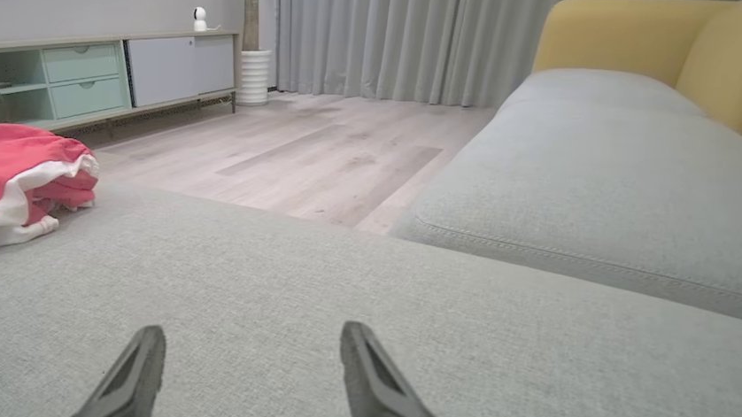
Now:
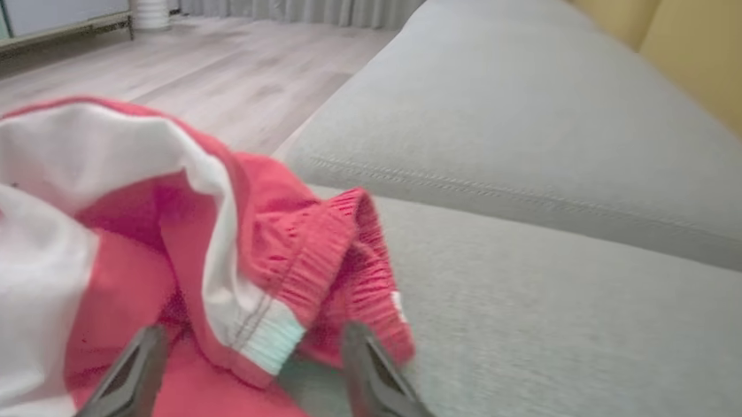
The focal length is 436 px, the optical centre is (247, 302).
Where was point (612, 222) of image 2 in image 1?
[729, 301]
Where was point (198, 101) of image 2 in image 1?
[293, 169]
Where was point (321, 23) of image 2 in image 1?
[411, 101]
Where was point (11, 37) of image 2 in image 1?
[133, 107]
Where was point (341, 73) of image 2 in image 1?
[431, 147]
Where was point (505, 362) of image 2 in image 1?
[641, 398]
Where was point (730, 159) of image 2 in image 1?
out of view
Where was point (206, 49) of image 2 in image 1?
[301, 122]
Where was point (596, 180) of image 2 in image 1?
[711, 260]
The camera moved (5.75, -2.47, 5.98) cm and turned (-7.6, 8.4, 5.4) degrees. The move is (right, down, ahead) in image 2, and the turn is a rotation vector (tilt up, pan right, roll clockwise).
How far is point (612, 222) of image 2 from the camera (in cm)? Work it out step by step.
Match in image 1: (729, 301)
Lens distortion: too large to triangulate
Depth by eye: about 39.1 cm
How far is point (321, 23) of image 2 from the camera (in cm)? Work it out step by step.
Match in image 1: (411, 101)
Lens distortion: small
Corrected for the turn = (411, 101) rotated by (7.6, -8.4, -5.4) degrees = (328, 24)
Shift in x = 328 - 321 = 7 px, too small to triangulate
Depth by eye: about 325.3 cm
